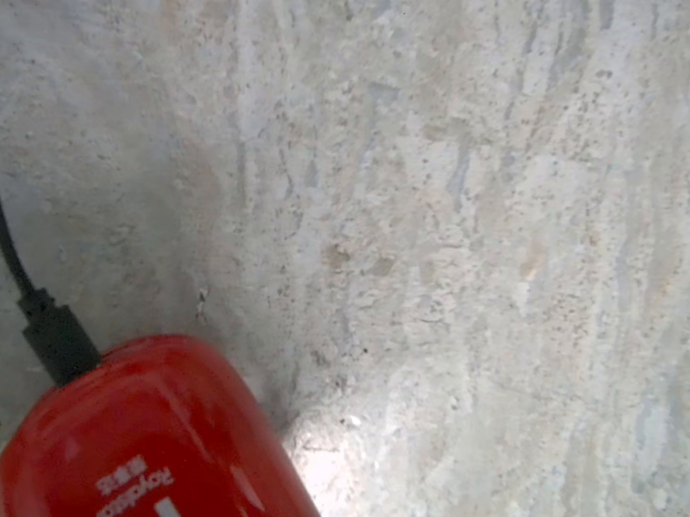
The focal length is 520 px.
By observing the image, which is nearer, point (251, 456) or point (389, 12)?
point (251, 456)

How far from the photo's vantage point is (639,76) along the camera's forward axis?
17.9cm

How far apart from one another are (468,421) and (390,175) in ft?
0.232

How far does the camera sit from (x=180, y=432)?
0.309ft

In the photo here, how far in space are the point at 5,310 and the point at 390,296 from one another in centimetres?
9.7

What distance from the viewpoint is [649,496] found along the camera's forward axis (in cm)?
18.6

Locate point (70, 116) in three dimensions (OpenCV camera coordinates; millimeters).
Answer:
(-64, -31, 114)

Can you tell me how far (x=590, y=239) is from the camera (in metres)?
0.174

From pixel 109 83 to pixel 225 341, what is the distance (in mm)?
65

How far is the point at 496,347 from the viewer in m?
0.162

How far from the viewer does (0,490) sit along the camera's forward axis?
0.291 ft

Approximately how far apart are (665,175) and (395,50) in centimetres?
9.8

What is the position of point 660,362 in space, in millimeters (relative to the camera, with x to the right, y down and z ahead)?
(99, 32, 186)

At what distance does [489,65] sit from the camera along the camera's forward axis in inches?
6.22

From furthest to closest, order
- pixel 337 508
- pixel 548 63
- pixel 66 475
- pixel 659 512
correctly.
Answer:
pixel 659 512
pixel 548 63
pixel 337 508
pixel 66 475

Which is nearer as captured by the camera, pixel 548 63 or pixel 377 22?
pixel 377 22

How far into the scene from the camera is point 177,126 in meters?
0.123

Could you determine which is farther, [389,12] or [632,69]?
[632,69]

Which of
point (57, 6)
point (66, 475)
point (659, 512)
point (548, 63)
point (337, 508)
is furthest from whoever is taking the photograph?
point (659, 512)

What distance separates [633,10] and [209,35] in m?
0.130

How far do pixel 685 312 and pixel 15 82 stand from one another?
207 mm

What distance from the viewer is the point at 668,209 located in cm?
18.6

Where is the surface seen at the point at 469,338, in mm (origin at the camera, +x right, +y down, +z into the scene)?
(34, 22, 158)
